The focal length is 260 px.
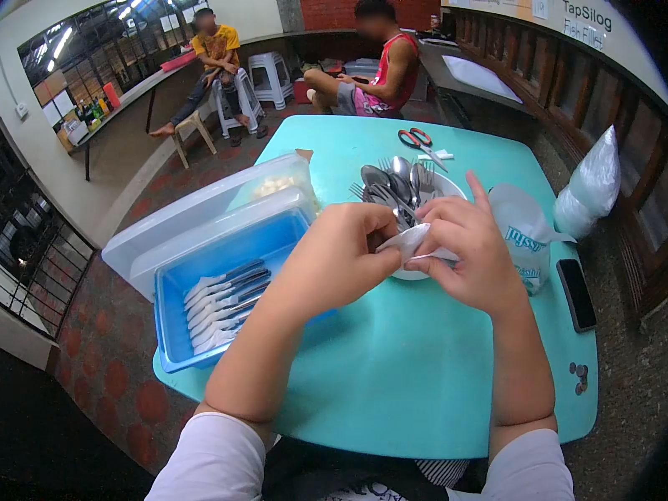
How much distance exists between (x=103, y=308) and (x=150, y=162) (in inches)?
55.72

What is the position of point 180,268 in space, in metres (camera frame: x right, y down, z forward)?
(-0.284, 0.032, 0.414)

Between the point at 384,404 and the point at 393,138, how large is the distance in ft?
2.215

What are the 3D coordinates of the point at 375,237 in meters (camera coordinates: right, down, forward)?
(0.038, -0.012, 0.230)

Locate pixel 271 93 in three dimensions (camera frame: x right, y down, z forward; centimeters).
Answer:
(-63.4, -171.2, 234.0)

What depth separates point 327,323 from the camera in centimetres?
41.0

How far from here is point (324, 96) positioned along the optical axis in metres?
1.310

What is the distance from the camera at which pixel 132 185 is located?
172.8 cm

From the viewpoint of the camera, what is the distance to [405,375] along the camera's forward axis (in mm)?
345

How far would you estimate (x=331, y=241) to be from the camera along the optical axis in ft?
0.617

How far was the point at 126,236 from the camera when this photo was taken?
237 mm

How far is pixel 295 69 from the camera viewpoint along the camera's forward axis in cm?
228.3

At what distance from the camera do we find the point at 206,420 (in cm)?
20.6

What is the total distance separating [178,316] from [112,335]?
4.414 feet

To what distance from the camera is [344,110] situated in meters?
1.225
